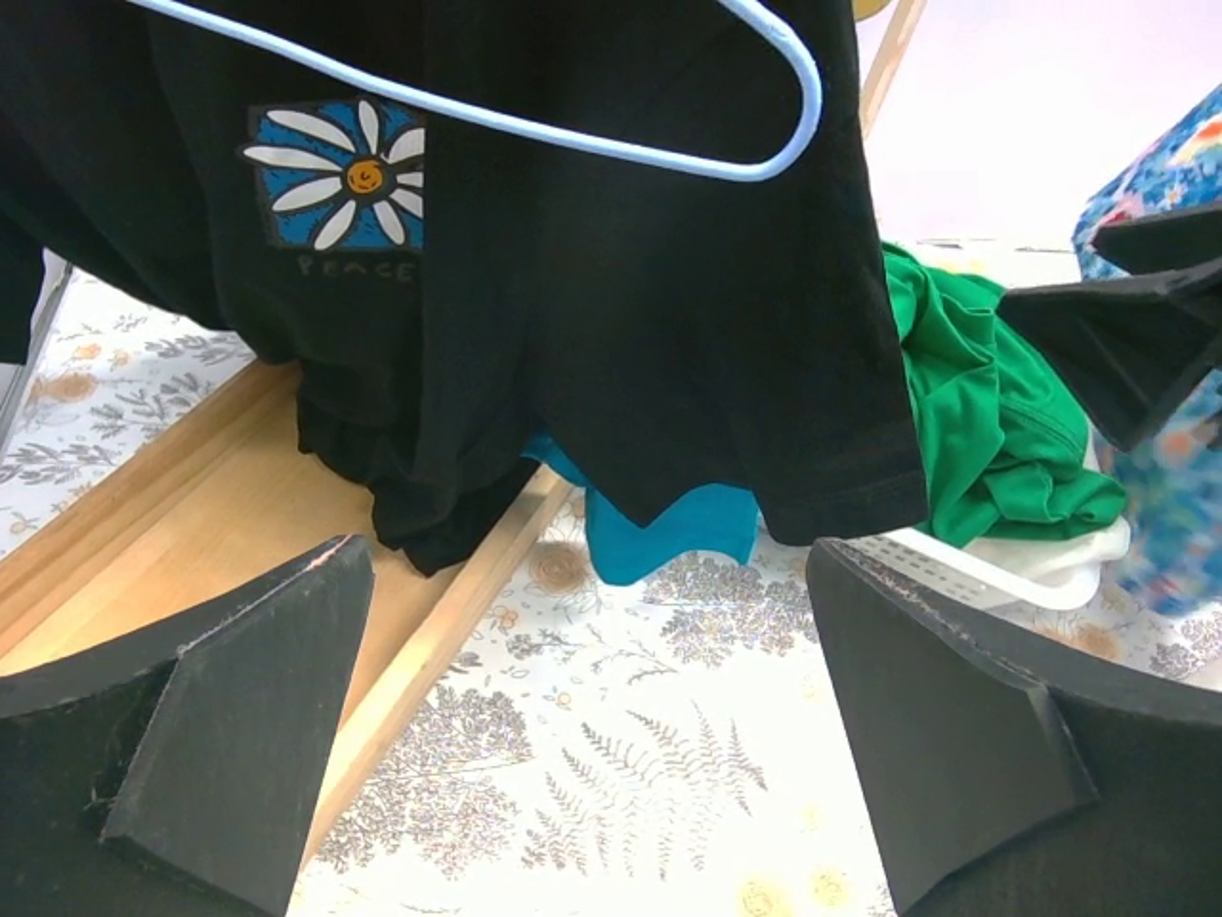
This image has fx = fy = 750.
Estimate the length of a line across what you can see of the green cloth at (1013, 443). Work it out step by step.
Actual span: about 16.7 cm
Edges: (991, 281), (1026, 538)
Span in pixels = sqrt((1026 - 991)^2 + (538 - 281)^2) = 259 px
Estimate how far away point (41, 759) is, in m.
0.062
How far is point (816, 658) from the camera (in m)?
0.513
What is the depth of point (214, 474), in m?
0.525
